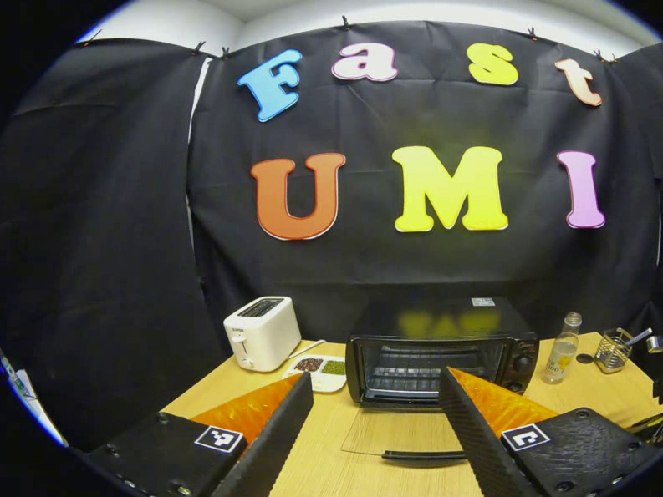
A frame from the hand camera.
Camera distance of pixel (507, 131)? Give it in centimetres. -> 60.4 cm.
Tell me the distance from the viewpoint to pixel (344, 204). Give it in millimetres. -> 775 mm.
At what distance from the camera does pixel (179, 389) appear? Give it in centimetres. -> 71.7 cm.
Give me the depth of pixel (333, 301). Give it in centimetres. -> 78.5 cm.
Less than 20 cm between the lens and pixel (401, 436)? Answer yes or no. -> No.
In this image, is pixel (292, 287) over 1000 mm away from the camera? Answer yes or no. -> No.
